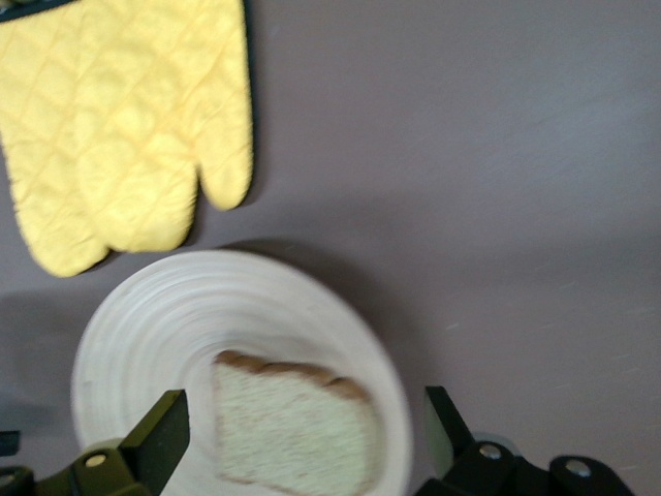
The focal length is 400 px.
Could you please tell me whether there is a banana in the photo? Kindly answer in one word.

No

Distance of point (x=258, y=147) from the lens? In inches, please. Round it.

13 inches.

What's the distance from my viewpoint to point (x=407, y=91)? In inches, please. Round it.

12 inches.

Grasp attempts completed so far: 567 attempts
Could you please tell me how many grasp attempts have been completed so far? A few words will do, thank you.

567 attempts

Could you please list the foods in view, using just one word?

Bread

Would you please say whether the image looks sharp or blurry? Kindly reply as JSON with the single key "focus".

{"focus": "blurry"}

